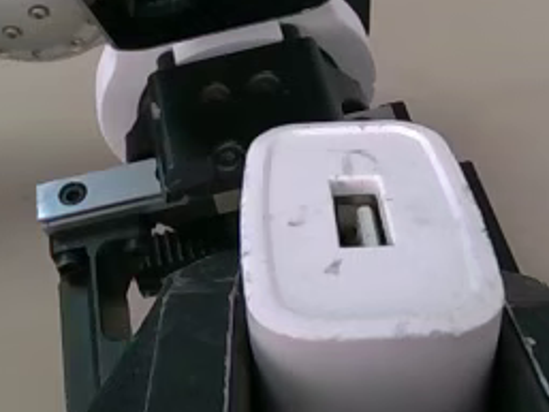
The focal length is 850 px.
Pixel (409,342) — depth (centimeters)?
Close to 7cm.
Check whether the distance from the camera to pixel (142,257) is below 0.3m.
Yes.
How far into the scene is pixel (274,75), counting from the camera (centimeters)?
Maybe 16cm.
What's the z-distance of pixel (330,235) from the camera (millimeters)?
That's 79mm.
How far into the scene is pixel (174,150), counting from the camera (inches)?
Around 6in.
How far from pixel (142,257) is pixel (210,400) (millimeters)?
The distance is about 97mm.
